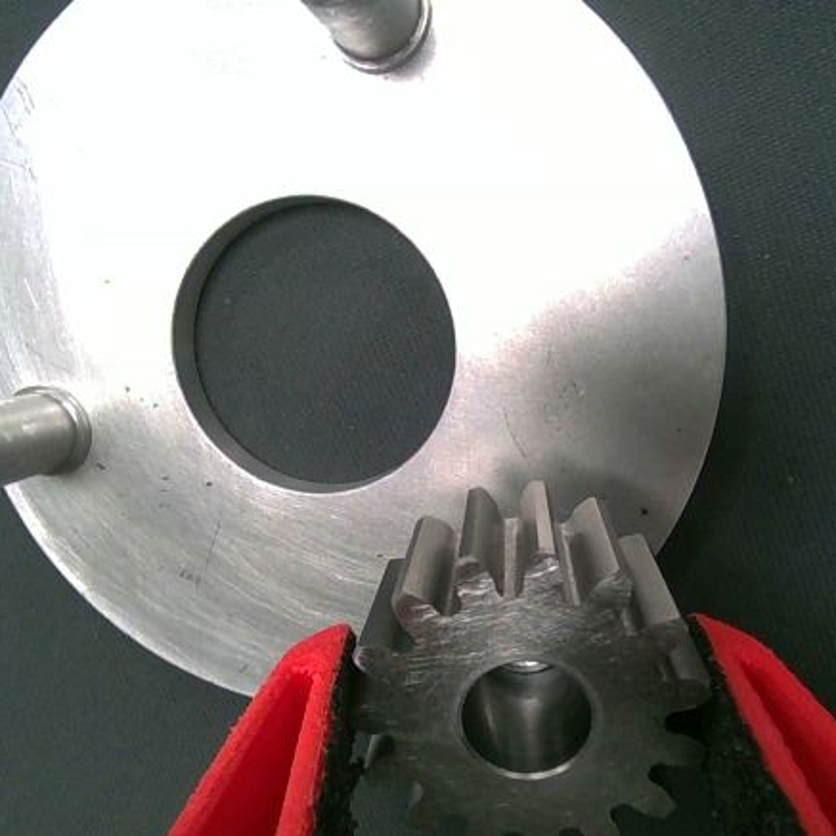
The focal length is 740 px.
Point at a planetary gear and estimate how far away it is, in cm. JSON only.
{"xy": [532, 710], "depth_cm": 9.0}
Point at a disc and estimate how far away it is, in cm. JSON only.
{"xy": [586, 287], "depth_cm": 11.8}
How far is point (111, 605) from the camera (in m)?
0.145
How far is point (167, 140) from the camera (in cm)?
12.3
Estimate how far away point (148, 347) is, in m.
0.132
